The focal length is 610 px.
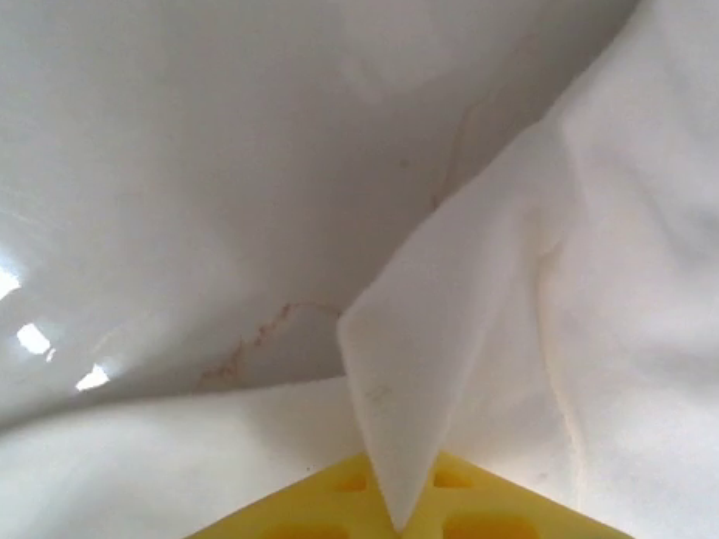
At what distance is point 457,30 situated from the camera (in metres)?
0.103

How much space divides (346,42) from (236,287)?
47 mm

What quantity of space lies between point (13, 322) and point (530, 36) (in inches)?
4.06

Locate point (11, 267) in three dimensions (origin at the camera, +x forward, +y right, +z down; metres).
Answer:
(0.104, -0.058, 0.000)

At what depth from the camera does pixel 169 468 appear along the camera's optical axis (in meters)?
0.113

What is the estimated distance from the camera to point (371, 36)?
0.101m

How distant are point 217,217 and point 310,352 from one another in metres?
0.031

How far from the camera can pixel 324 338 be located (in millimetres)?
117

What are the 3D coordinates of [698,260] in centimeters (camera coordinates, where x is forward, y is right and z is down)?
(11.8, 6.8, -0.2)

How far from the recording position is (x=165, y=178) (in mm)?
104

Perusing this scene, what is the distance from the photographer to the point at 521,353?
0.381 feet

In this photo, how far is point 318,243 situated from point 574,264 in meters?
0.049

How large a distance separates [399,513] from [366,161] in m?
0.060

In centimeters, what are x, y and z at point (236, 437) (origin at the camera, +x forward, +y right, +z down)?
(11.3, -2.2, 3.1)

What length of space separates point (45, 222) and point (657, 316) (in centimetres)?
11.5

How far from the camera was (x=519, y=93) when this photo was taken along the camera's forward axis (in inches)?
4.26

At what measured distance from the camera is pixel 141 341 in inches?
4.42

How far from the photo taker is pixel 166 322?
112mm
